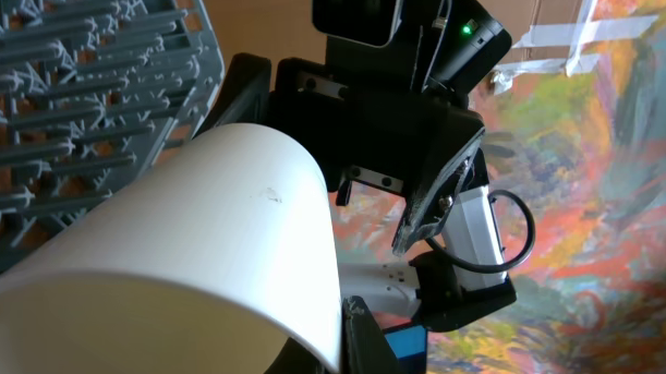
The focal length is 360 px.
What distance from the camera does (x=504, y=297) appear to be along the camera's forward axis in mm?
423

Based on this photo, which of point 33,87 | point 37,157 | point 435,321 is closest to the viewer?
point 37,157

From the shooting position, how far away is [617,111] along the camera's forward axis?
0.959 meters

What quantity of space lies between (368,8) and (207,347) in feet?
0.502

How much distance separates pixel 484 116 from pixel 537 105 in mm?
142

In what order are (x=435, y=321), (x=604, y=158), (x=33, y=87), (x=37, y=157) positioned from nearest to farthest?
1. (x=37, y=157)
2. (x=33, y=87)
3. (x=435, y=321)
4. (x=604, y=158)

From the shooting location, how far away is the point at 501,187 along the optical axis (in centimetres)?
113.3

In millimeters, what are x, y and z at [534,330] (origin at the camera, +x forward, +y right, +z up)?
(1810, 1046, -746)

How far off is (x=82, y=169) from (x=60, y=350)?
333 mm

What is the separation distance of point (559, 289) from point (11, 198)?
1867 millimetres

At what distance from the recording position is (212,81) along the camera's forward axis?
559 millimetres

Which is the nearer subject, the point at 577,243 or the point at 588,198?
the point at 588,198

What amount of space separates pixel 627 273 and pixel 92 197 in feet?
6.272

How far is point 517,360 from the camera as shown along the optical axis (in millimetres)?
2030

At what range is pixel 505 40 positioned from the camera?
24.4 centimetres

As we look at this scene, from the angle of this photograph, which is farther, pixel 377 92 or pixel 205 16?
pixel 205 16

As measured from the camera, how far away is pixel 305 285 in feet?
0.209

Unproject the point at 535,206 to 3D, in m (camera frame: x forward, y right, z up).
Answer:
(1.204, 0.699, -0.068)

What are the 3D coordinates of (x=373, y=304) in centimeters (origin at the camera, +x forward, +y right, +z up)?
(45.5, 5.2, -15.1)

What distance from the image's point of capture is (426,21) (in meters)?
0.174

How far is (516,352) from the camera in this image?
1.965 metres

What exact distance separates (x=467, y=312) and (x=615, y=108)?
0.875 meters

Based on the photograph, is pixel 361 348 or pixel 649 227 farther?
pixel 649 227
